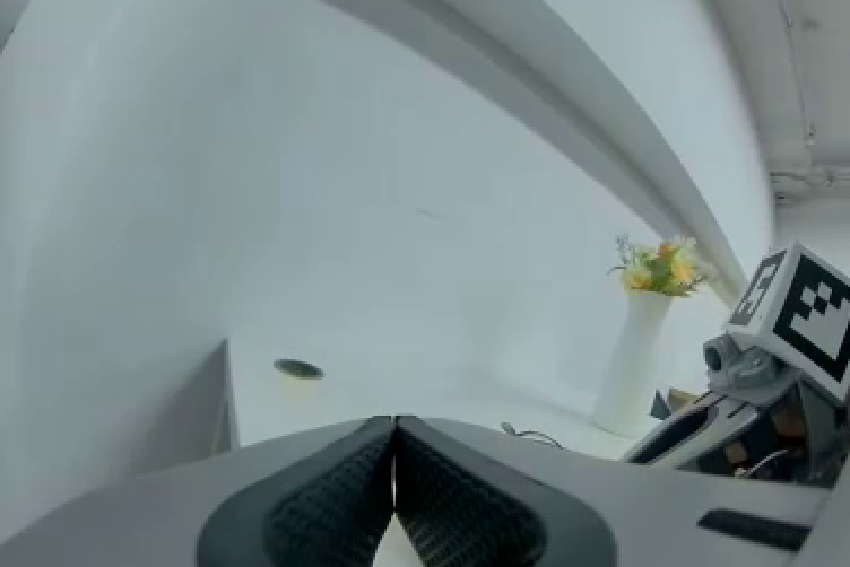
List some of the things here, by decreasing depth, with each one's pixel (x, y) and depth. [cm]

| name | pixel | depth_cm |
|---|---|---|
| white vase | [622, 407] | 46.0 |
| yellow flower bouquet | [674, 269] | 43.8 |

